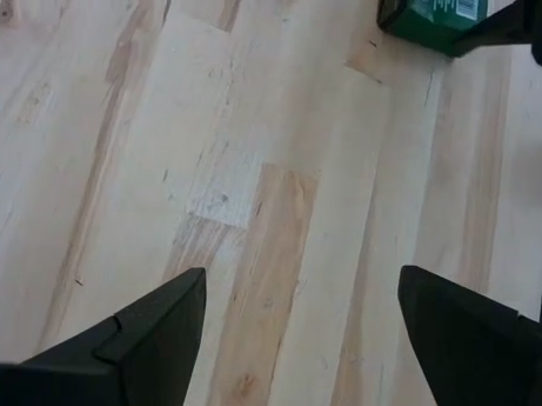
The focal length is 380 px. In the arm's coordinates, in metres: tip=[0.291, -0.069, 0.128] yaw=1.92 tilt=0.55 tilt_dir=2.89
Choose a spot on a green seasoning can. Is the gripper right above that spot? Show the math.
Green seasoning can: at (429, 22)
Spot straight below the gripper: (214, 266)
Offset right in the picture ≈ 0.157 m
Offset up in the picture ≈ 0.182 m
Picture right, in the arm's axes = (cos(yaw), sin(yaw)) = (cos(1.92), sin(1.92)) = (-0.342, 0.940)
Picture up, in the arm's axes = (-sin(yaw), cos(yaw)) = (-0.940, -0.342)
Move = offset right * picture right + offset up * picture up = 0.157 * (-0.342, 0.940) + 0.182 * (-0.940, -0.342) = (-0.225, 0.085) m
New position = tip + move = (0.291, -0.069) + (-0.225, 0.085) = (0.066, 0.016) m
Length of the move = sqrt((-0.225)^2 + 0.085^2) = 0.241 m
Lined up (within 0.02 m)? 0.241 >= 0.02, so no
